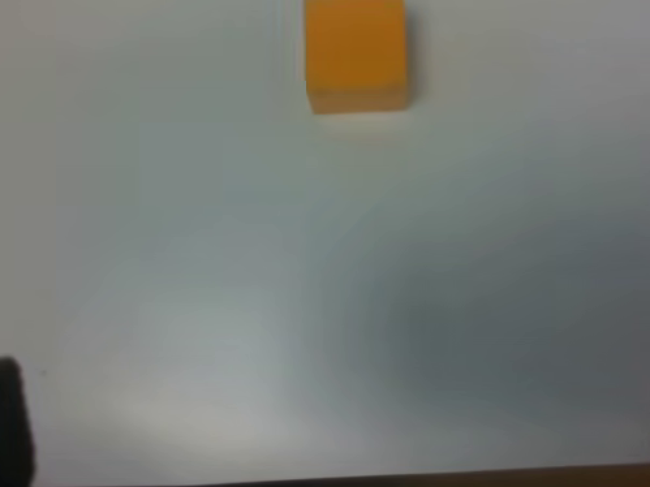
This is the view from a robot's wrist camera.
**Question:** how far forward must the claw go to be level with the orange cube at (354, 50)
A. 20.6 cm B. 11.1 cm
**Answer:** A.

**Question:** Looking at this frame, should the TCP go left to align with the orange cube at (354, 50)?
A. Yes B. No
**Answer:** B.

